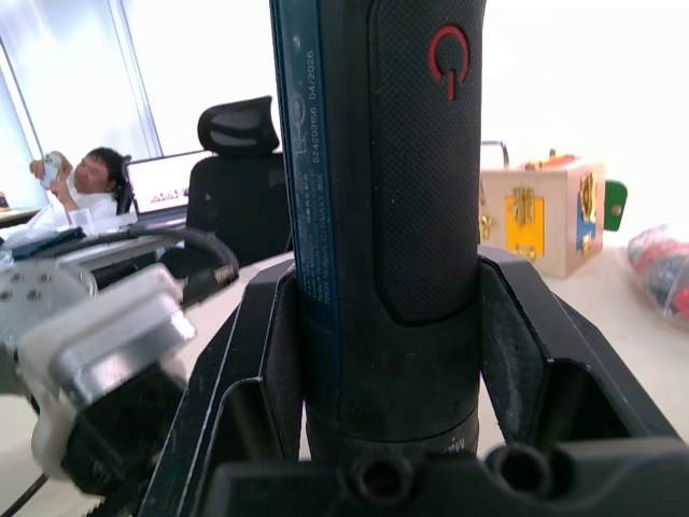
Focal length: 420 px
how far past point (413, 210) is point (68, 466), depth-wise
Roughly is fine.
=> My estimate is 4 inches.
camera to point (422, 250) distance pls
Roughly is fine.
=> 3 inches, roughly.
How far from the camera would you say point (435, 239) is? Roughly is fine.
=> Around 3 inches.
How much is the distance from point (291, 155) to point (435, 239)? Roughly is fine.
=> Close to 1 inch.
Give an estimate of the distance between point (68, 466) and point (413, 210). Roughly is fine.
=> approx 7 inches
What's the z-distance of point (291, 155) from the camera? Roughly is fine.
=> Around 3 inches.
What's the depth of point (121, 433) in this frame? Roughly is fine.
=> Roughly 6 inches.
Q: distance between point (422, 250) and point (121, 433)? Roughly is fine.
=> Somewhere around 6 inches.
